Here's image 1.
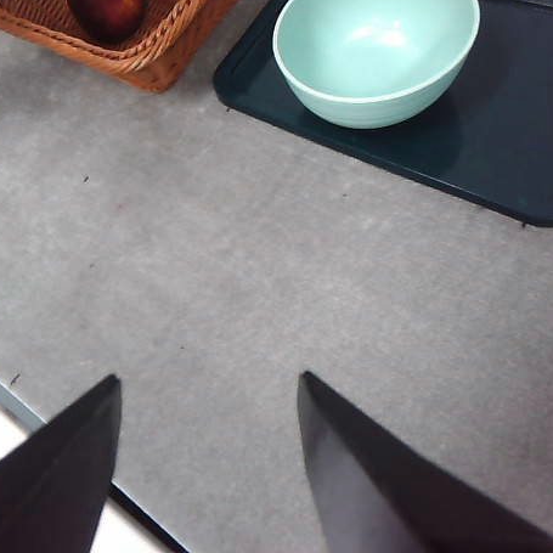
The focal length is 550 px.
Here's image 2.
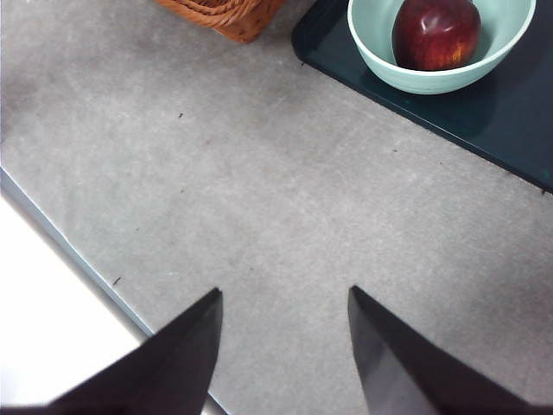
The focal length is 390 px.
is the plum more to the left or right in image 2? Right.
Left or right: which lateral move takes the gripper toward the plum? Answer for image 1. Left.
